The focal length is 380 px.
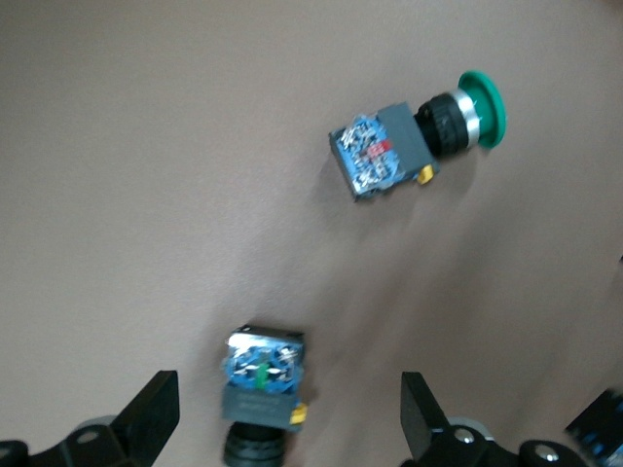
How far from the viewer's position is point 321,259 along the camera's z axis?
19.7cm

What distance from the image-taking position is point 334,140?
174 mm

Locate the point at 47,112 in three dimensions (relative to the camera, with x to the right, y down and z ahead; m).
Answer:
(-0.145, -0.068, 0.203)

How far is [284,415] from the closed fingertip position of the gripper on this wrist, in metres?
0.02

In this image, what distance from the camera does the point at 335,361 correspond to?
195 millimetres

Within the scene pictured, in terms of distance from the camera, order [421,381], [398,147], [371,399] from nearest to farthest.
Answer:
[421,381] < [398,147] < [371,399]

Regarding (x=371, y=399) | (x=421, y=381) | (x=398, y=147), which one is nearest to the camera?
(x=421, y=381)

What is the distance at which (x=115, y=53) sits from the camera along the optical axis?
0.20 m

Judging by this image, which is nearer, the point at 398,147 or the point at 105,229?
the point at 398,147

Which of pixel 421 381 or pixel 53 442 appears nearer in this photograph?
pixel 421 381

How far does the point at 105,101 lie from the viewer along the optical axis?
203 mm

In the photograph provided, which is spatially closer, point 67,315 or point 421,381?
point 421,381

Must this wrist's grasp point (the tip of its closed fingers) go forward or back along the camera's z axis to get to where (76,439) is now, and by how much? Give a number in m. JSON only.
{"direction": "back", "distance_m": 0.063}

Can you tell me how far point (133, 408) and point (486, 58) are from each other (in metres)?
0.23

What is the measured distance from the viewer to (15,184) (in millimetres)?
201

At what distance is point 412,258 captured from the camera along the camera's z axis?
0.646 feet

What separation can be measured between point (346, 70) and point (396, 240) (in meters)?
0.10

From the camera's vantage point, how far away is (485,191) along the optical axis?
198 millimetres

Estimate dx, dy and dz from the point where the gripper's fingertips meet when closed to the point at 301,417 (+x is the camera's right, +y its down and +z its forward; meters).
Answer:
(0.004, 0.019, 0.006)

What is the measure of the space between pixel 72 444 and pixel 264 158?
14.5 centimetres

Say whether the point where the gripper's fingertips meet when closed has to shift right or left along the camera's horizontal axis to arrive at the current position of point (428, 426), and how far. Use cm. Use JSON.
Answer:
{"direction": "right", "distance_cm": 4.5}

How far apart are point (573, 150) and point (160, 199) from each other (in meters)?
0.22

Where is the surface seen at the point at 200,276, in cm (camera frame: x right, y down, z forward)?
(-6.0, 2.0, 19.7)

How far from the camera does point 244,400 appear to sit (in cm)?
16.6

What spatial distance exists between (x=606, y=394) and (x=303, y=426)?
156 millimetres

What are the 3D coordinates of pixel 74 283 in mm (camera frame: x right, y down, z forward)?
(-127, 24, 198)

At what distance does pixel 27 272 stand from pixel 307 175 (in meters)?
0.16
